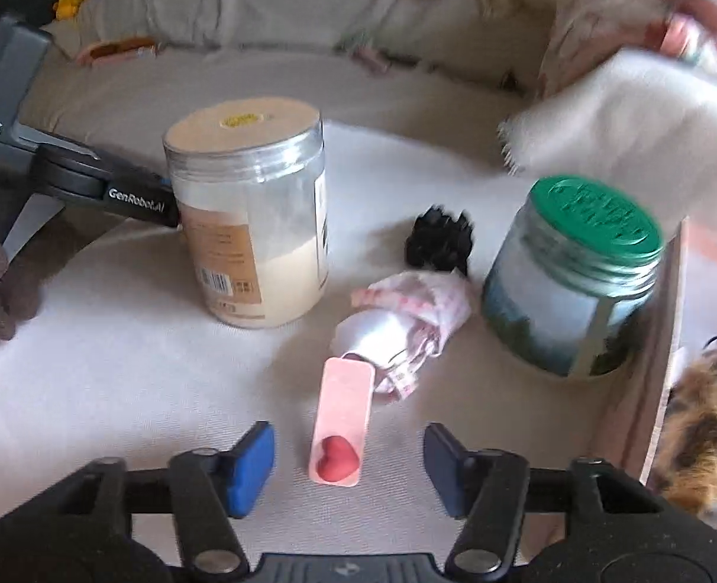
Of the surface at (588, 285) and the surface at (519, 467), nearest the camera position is the surface at (519, 467).
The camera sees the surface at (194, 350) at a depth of 0.222 m.
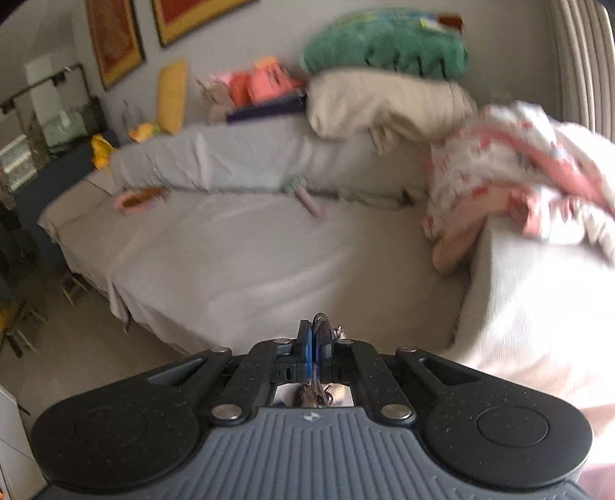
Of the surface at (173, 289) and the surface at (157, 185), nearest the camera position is the surface at (173, 289).
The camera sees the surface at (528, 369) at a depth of 0.216 m.
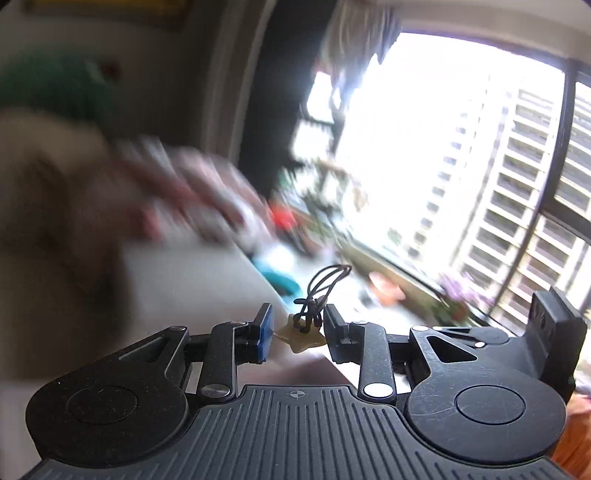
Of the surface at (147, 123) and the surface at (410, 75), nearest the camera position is the surface at (147, 123).
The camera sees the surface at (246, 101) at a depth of 0.756 m.
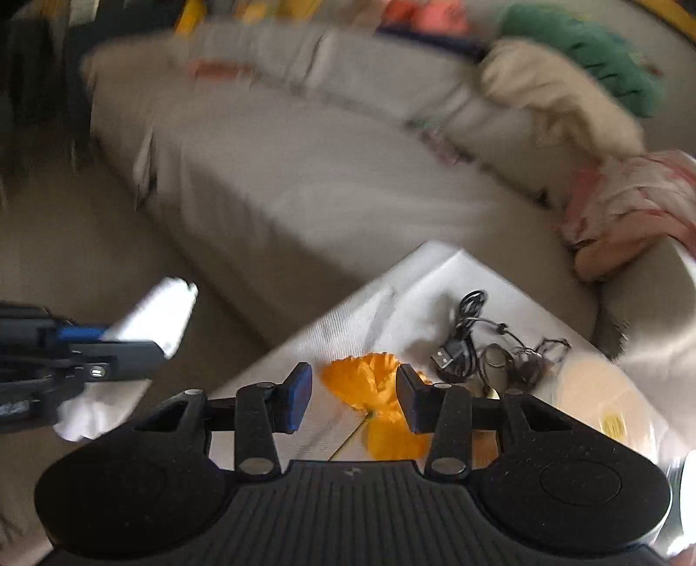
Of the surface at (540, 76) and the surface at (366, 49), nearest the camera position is the surface at (540, 76).
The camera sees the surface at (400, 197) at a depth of 0.529 m.
